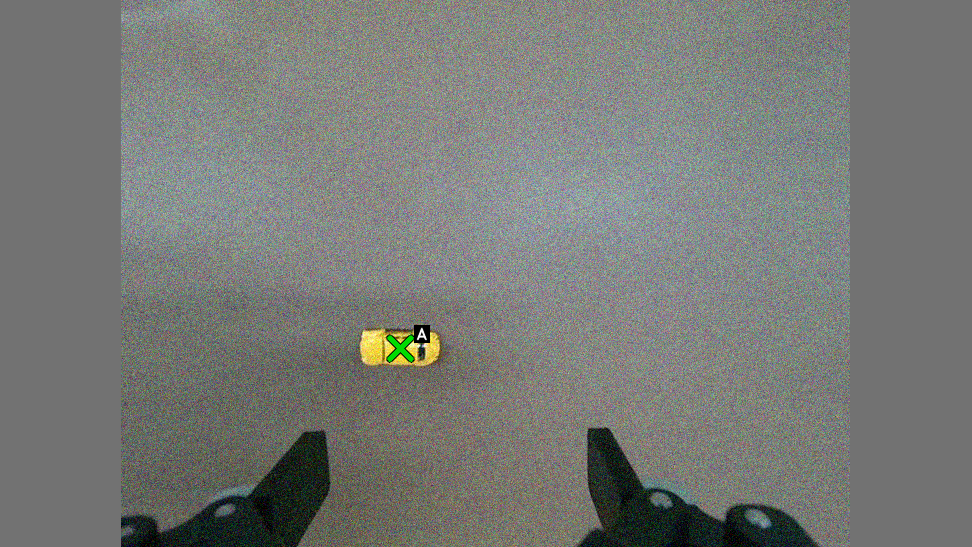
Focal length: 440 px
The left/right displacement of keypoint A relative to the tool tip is 3.9in left.
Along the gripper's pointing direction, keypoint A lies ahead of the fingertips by 15.7in.
